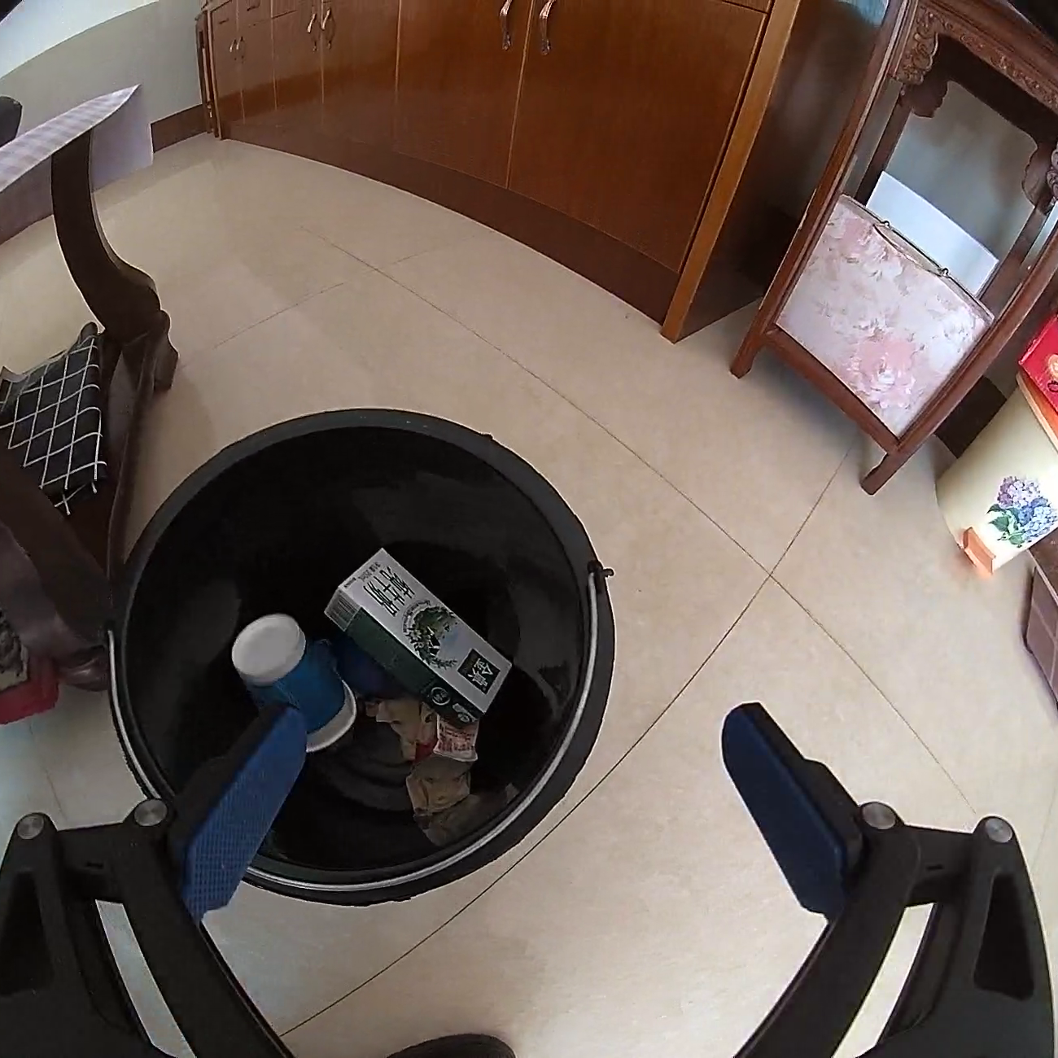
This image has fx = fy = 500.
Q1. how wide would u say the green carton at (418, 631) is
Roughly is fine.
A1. 6 centimetres

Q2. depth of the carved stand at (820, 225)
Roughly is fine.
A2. 44 centimetres

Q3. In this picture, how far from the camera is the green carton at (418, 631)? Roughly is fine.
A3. 33 centimetres

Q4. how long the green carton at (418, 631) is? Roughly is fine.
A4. 13 centimetres

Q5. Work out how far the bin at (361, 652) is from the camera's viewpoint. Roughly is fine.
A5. 36 centimetres

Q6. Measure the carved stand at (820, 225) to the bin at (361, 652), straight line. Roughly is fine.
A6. 71 centimetres

